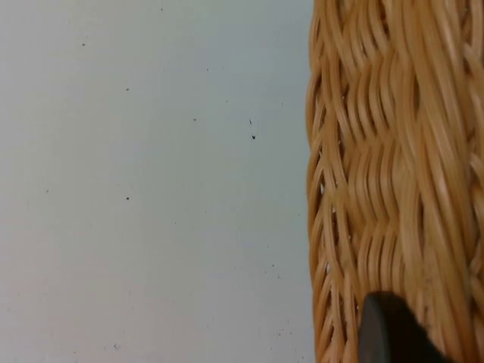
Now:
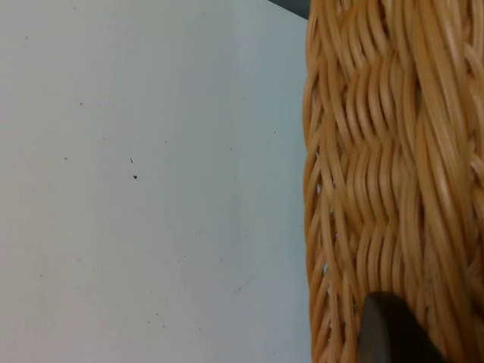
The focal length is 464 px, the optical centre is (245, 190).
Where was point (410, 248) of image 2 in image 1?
moved
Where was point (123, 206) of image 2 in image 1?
[245, 158]
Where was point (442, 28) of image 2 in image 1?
moved
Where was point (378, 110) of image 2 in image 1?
moved
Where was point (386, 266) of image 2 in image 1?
moved
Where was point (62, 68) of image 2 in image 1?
[192, 30]
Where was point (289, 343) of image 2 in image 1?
hidden
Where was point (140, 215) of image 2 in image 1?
[261, 167]
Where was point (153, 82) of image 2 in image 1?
[273, 40]
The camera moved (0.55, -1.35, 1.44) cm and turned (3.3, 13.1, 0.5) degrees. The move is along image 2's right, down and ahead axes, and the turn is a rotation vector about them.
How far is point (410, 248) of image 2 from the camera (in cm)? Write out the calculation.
In image 1: it moved, so can't triangulate
Estimated depth ~ 10.2 cm
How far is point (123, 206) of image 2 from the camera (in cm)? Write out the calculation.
In image 1: (245, 158)
Lens distortion: small
With the camera's turn undone = (245, 158) rotated by (-3.3, -13.1, -0.5) degrees = (137, 185)
Parallax in y = 185 - 206 = -21 px
Pixels from centre = 185 - 190 = -5 px
Depth = (focal length * move down - pixels from centre * move ahead) / parallax = (464 * (-1.35) - (-5) * 1.44) / (-21) = (-626.4 - (-7.2)) / (-21) = -619.2 / (-21) = 29.5 cm
